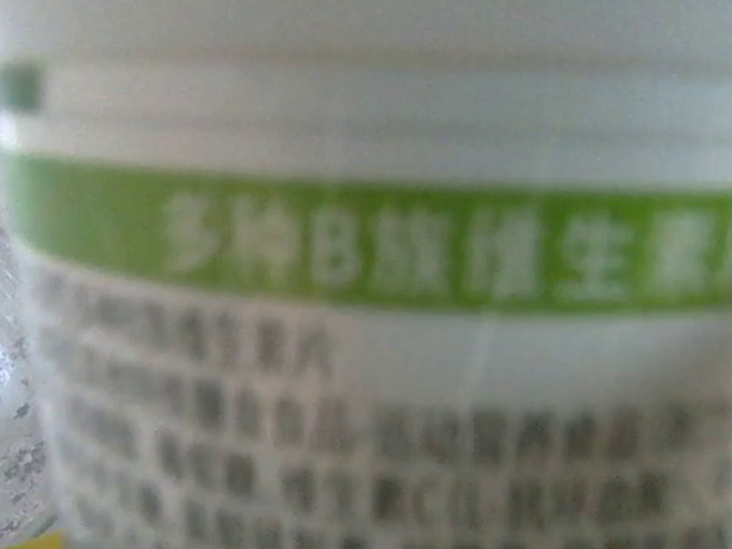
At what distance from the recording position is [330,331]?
0.121 ft

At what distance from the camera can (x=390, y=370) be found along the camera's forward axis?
1.43 inches

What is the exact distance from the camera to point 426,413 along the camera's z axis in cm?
3.6

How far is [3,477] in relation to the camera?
0.55 meters
